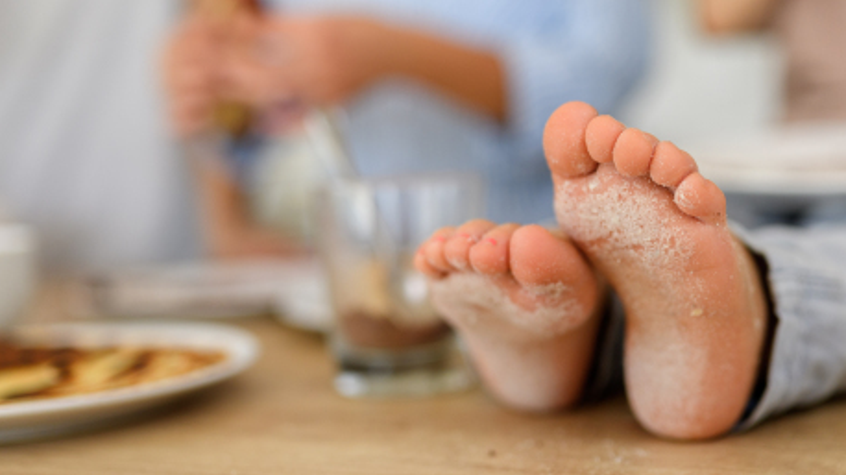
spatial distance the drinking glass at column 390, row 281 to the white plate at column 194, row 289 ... 31.3 cm.
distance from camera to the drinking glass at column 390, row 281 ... 63.7 cm.
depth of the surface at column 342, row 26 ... 88.2 cm.
